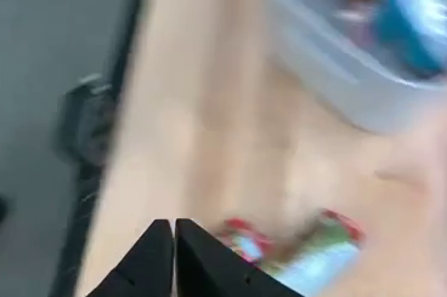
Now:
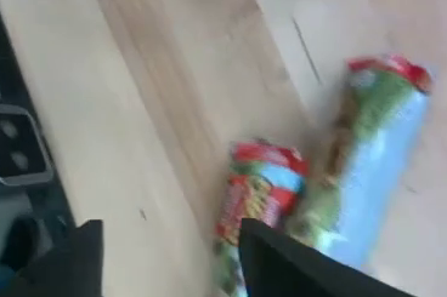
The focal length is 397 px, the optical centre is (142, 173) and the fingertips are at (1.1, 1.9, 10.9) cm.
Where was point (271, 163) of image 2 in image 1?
[249, 236]
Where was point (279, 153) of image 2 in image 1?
[256, 234]
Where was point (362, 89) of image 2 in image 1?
[323, 225]
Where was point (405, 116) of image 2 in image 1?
[338, 253]
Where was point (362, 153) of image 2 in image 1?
[304, 259]
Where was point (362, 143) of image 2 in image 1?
[308, 252]
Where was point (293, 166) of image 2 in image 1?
[260, 245]
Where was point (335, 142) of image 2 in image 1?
[293, 245]
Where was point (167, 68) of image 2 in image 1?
[216, 147]
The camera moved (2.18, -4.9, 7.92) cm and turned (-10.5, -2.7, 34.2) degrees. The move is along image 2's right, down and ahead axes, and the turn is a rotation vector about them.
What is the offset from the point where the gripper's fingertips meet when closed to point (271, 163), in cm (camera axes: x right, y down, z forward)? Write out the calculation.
In image 1: (249, 236)
Lens distortion: small
With the camera's turn undone = (249, 236) rotated by (10.5, 2.7, -34.2) degrees = (265, 90)
Disparity in y = 90 - 163 = -73 px
Pixels from centre = 90 - 173 = -83 px
Depth = (focal length * move down - pixels from centre * move ahead) / disparity = (397 * (-4.9) - (-83) * 7.92) / (-73) = (-1945.3 - (-657.36)) / (-73) = -1287.94 / (-73) = 17.6 cm
Right of the camera = (x - centre x) * depth / focal length = (271 - 142) * 17.6 / 397 = 5.7 cm
Down from the camera = (y - centre y) * depth / focal length = (163 - 173) * 17.6 / 397 = -0.4 cm
Offset = (right, down, depth) - fingertips = (5.7, -0.4, 17.6) - (1.1, 1.9, 10.9) = (4.6, -2.3, 6.7) cm
Between the fingers? no
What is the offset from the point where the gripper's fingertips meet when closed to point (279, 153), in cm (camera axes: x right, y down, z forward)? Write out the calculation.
In image 1: (256, 234)
Lens distortion: small
With the camera's turn undone = (256, 234) rotated by (10.5, 2.7, -34.2) degrees = (270, 84)
Disparity in y = 84 - 153 = -69 px
Pixels from centre = 84 - 173 = -89 px
Depth = (focal length * move down - pixels from centre * move ahead) / disparity = (397 * (-4.9) - (-89) * 7.92) / (-69) = (-1945.3 - (-704.88)) / (-69) = -1240.42 / (-69) = 18.0 cm
Right of the camera = (x - centre x) * depth / focal length = (279 - 142) * 18.0 / 397 = 6.2 cm
Down from the camera = (y - centre y) * depth / focal length = (153 - 173) * 18.0 / 397 = -0.9 cm
Offset = (right, down, depth) - fingertips = (6.2, -0.9, 18.0) - (1.1, 1.9, 10.9) = (5.1, -2.8, 7.1) cm
Between the fingers? no
